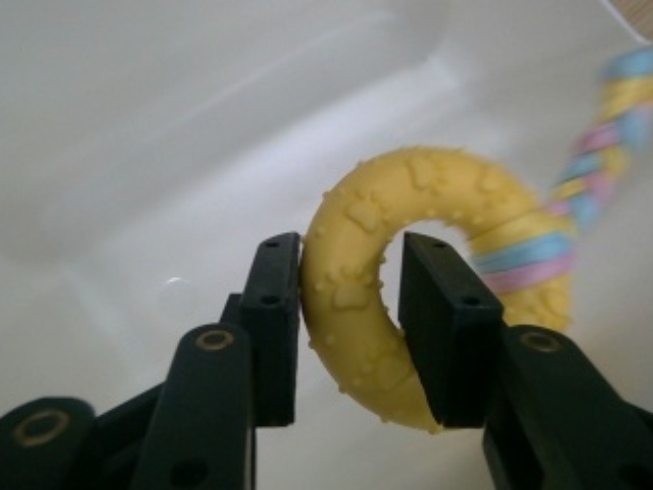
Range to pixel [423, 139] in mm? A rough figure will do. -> About 249 mm.
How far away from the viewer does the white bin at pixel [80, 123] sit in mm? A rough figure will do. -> About 185 mm.
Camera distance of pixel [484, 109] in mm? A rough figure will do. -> About 252 mm.
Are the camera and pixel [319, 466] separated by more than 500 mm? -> No.
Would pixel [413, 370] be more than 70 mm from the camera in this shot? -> Yes.
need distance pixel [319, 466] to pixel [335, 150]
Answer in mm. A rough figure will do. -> About 159 mm.
